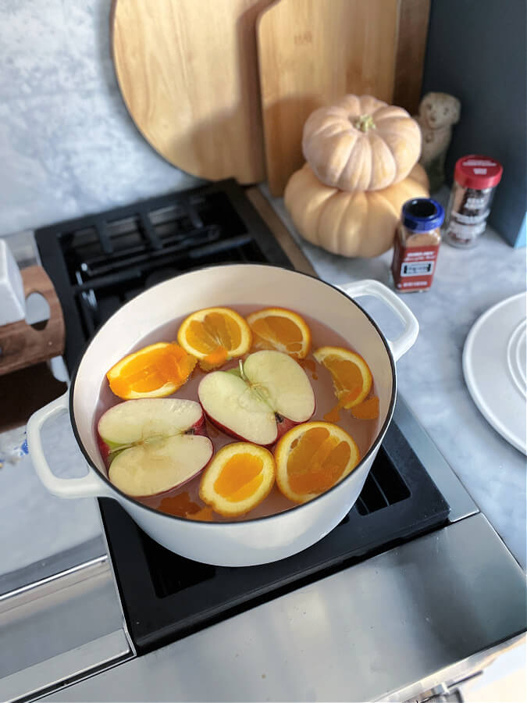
estimated width of the second white pumpkin at pixel (361, 144):
12 centimeters
the white pumpkin at pixel (350, 212) measured length:
15 centimeters
camera-to-second white pumpkin at pixel (361, 144) distance:
87 centimeters
the apple half at pixel (258, 397) physical width:
8 centimeters
the small ceramic figurine depth value:
97 centimeters
deeper object, the white pumpkin at pixel (350, 212) vs the apple half at pixel (258, 397):
the white pumpkin
